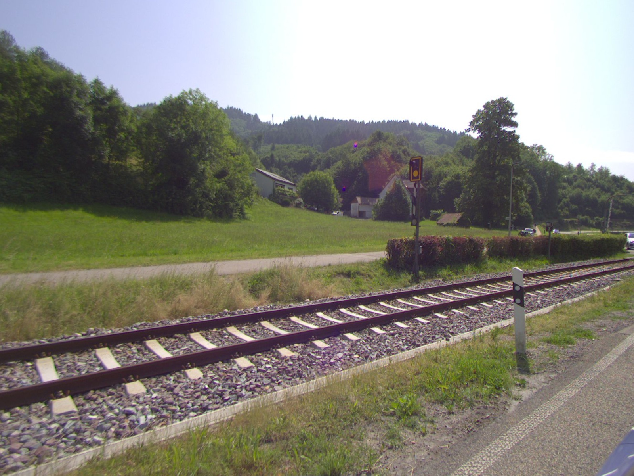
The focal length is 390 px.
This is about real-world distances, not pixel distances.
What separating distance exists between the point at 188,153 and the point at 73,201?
13.0 meters

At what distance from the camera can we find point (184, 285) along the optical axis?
9.47 meters

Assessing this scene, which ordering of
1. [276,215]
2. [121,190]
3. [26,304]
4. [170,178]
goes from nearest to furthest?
[26,304] < [121,190] < [170,178] < [276,215]

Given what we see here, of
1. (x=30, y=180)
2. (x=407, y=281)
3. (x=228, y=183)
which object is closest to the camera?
(x=407, y=281)

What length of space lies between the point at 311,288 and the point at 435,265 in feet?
24.2

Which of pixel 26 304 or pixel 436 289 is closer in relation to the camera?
pixel 26 304

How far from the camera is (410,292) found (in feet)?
33.2

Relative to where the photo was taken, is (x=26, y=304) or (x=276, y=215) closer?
(x=26, y=304)

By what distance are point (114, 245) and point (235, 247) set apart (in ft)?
19.1

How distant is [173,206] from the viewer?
4699 cm

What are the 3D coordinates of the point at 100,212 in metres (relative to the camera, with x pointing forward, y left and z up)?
(40.21, 21.78, 2.45)

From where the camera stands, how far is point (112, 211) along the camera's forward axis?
41.8m

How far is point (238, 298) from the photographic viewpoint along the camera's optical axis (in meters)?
8.78

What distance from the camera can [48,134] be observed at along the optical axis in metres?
41.7

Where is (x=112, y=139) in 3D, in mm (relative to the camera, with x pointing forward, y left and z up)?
(44564, 22844, 10604)

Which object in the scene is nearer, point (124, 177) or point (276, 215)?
point (124, 177)

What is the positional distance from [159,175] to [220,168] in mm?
12285

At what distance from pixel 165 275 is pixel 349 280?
5679 mm

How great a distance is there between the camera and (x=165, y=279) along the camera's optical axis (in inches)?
366

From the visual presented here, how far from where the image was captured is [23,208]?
35.5m

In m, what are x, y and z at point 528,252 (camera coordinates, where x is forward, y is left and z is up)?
(21.69, -11.86, -0.78)

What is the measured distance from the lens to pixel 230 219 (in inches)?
2105

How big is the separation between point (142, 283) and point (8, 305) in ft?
7.64
